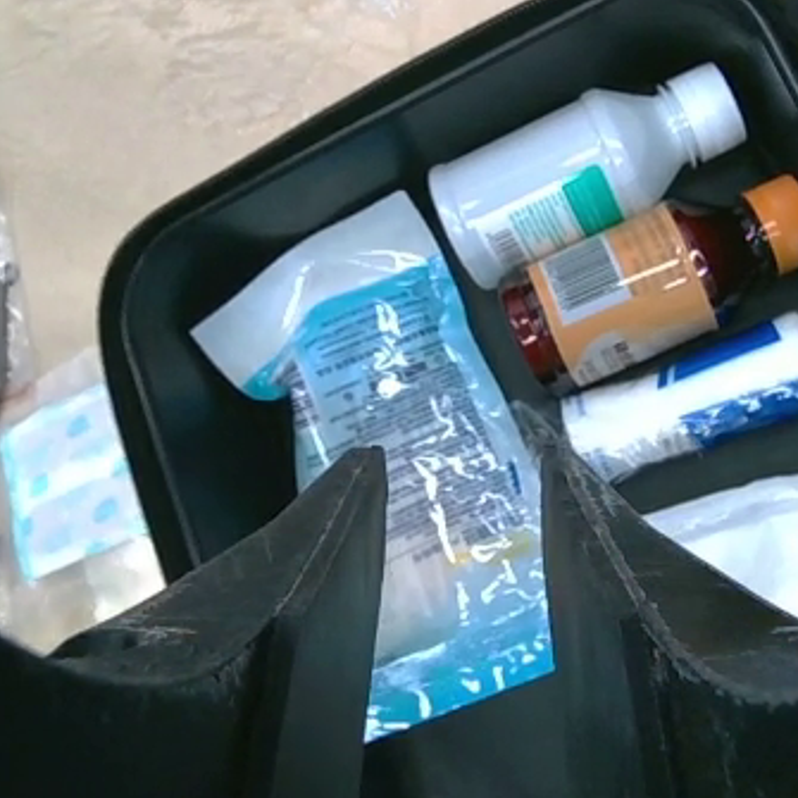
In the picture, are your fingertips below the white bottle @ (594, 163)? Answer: yes
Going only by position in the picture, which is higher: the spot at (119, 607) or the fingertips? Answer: the fingertips
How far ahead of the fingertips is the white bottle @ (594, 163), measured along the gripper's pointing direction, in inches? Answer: 6.0 in
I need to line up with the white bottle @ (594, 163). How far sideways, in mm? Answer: 41 mm to the right
